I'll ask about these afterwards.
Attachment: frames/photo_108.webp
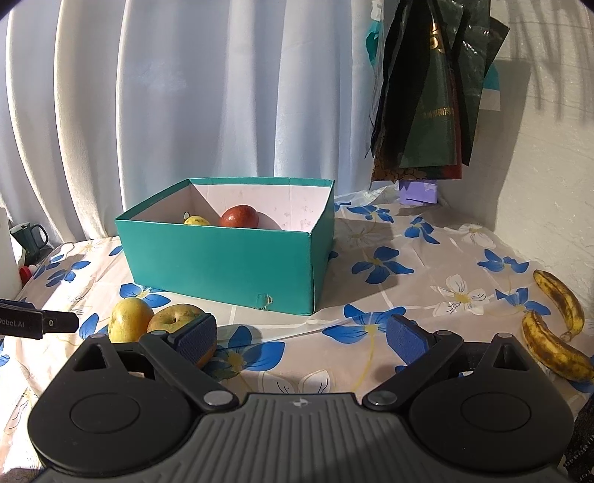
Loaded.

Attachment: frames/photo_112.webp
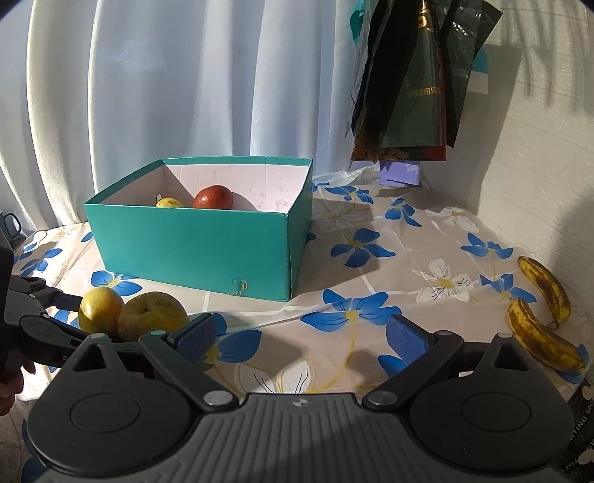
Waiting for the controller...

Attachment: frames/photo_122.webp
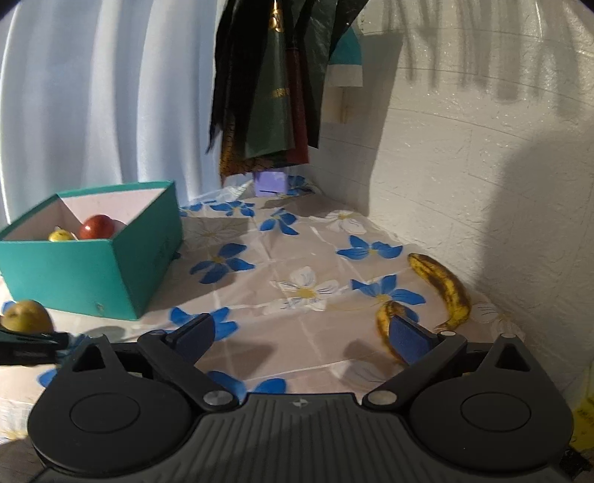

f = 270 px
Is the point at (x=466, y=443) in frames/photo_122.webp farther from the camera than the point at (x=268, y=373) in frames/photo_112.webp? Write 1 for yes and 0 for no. 0
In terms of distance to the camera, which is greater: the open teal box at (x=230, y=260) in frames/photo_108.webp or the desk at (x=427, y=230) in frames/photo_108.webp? The desk.
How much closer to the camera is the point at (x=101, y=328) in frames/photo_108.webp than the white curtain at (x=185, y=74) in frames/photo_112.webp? 147 millimetres.
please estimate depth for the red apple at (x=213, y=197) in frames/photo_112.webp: Roughly 423 millimetres.
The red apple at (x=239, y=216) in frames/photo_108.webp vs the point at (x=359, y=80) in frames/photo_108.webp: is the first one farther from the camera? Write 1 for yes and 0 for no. 0
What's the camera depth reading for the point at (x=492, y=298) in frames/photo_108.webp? Roughly 315 millimetres.
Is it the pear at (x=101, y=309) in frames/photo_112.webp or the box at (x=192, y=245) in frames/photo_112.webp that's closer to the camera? The pear.
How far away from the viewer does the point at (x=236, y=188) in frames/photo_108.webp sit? Roughly 489 millimetres.
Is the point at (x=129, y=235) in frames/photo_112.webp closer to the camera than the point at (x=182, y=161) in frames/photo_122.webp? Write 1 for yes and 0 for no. 1
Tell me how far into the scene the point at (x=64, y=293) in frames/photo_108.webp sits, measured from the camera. Roughly 346 millimetres.
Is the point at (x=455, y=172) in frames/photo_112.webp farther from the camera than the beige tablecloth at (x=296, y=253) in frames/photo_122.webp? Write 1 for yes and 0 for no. 1
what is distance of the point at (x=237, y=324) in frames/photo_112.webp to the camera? Roughly 274 millimetres.
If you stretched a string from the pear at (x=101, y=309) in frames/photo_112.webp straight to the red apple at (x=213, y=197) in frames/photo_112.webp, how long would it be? Roughly 255 millimetres.
